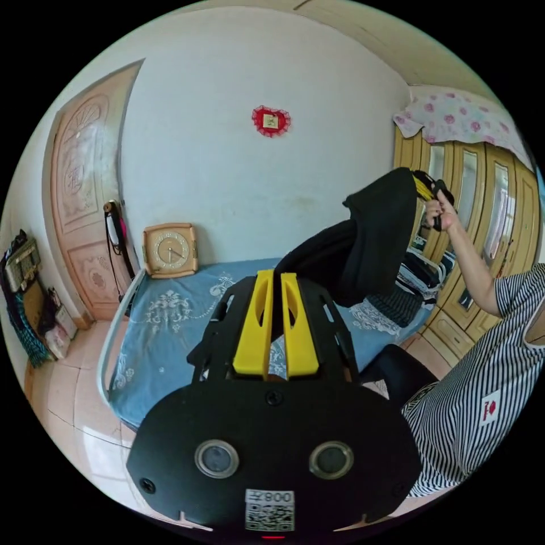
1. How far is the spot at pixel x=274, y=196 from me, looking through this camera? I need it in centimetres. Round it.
109 cm
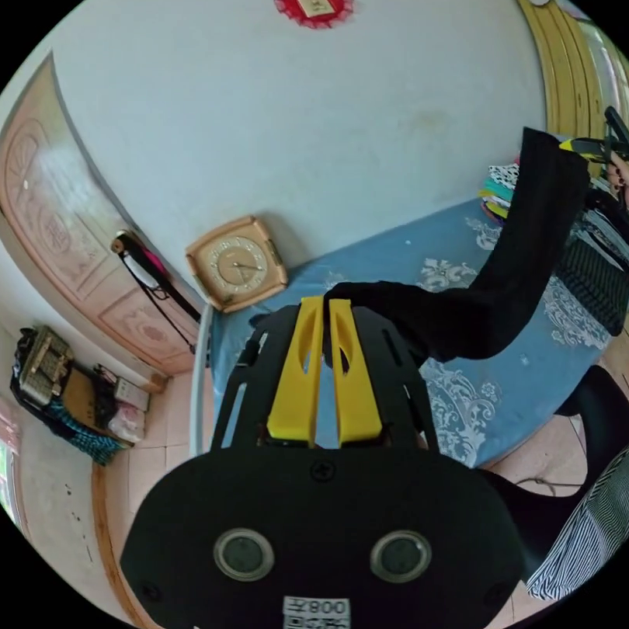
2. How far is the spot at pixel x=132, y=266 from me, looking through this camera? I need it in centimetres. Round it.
77 cm
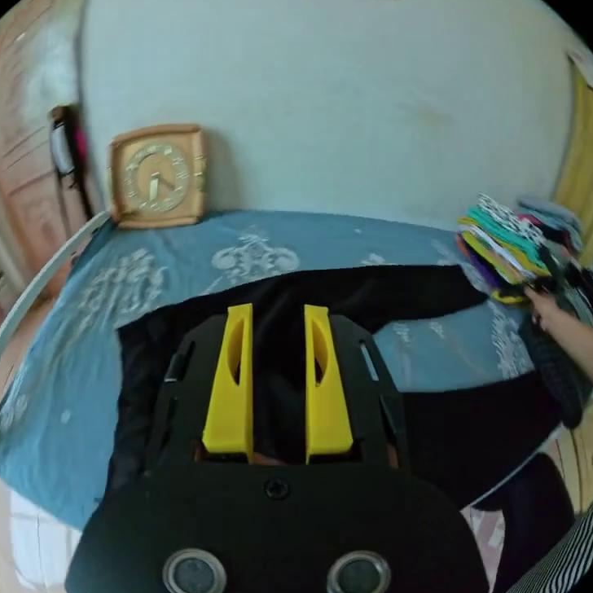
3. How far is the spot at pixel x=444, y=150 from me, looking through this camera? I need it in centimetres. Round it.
74 cm
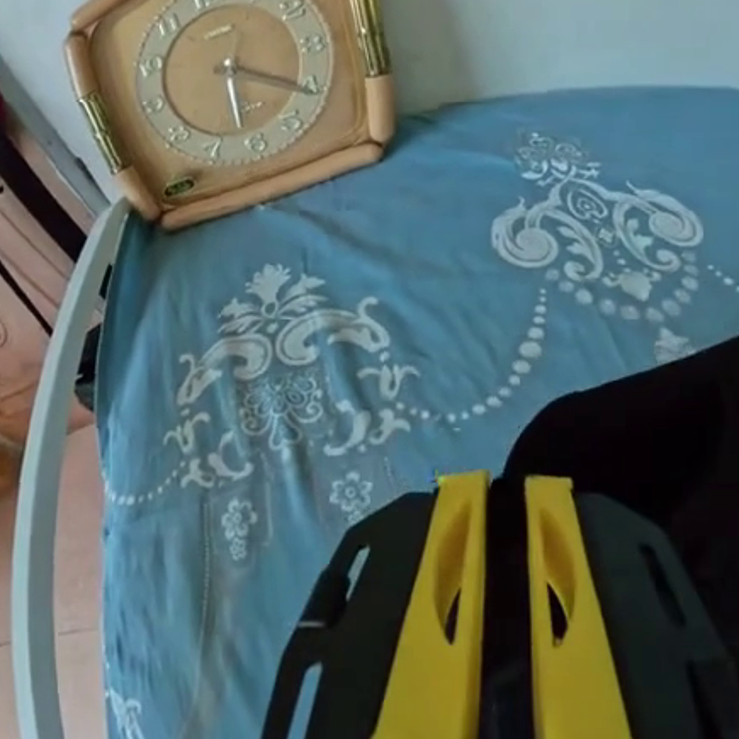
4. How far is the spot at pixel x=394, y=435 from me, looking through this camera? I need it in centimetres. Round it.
43 cm
